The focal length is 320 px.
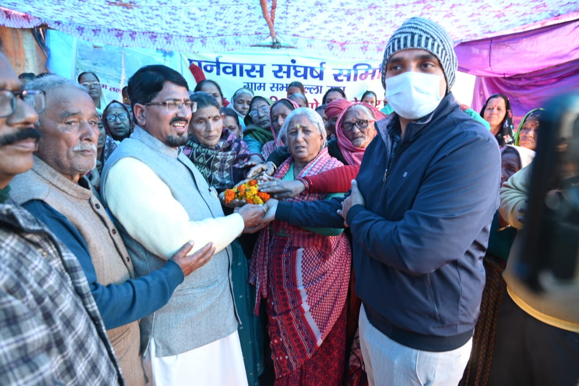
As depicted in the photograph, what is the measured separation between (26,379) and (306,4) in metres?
5.67

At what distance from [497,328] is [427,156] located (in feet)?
4.84

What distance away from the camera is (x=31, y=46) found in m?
6.55

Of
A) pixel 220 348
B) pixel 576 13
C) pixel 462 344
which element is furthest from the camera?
pixel 576 13

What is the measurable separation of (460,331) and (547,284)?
31.0 inches

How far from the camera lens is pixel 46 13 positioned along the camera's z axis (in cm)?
575

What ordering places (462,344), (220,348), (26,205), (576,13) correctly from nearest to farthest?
(26,205)
(462,344)
(220,348)
(576,13)

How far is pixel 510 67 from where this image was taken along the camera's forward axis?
673 cm

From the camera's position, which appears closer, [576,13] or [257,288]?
[257,288]

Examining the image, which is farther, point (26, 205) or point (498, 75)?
point (498, 75)

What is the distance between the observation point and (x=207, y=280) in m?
1.92

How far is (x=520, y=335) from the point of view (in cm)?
191

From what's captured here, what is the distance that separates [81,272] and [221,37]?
6.54 m

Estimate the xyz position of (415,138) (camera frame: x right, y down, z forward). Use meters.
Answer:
(0.61, -0.26, 1.55)

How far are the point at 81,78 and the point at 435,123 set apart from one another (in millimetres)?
6334

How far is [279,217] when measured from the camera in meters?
2.27

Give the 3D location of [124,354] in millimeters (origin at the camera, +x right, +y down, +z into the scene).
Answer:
(-809, 792, 1575)

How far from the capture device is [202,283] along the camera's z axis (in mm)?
1890

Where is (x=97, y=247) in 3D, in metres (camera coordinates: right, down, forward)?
(-0.84, 0.24, 1.41)

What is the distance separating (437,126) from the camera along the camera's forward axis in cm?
149

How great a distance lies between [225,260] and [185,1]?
4.59 metres

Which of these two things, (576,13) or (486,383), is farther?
(576,13)

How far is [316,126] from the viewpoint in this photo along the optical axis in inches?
107
